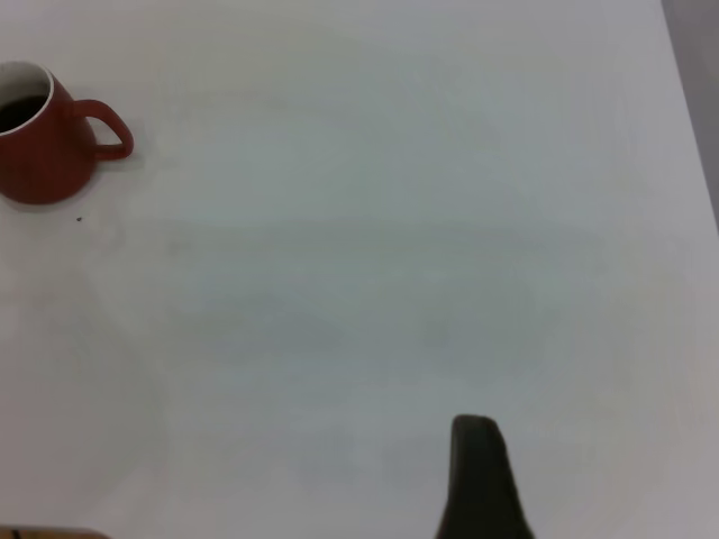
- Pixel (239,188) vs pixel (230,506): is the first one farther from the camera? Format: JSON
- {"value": true}
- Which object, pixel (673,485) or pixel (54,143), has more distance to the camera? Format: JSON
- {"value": "pixel (54,143)"}
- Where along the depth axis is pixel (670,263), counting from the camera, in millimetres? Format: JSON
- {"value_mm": 546}
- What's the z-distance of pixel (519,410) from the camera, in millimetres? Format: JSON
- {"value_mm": 486}
